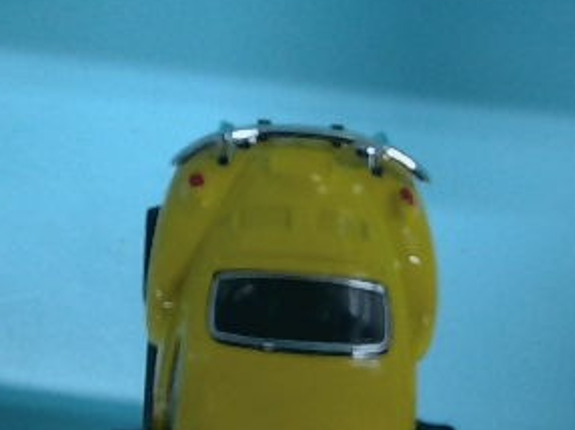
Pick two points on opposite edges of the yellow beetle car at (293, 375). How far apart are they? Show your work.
Actual size: about 3.9 cm
Edge pixels: (148, 372), (415, 378)
Size in pixels = sqrt((415 - 148)^2 + (378 - 372)^2) = 267 px
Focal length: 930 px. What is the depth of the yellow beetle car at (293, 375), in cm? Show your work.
Distance from the camera = focal length * actual size / size in pixels = 930 * 3.9 / 267 = 13.6 cm
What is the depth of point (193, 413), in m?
0.129
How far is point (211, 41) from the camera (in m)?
0.242
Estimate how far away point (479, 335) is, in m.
0.258
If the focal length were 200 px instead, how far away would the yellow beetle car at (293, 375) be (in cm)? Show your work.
Distance from the camera = focal length * actual size / size in pixels = 200 * 3.9 / 267 = 2.9 cm
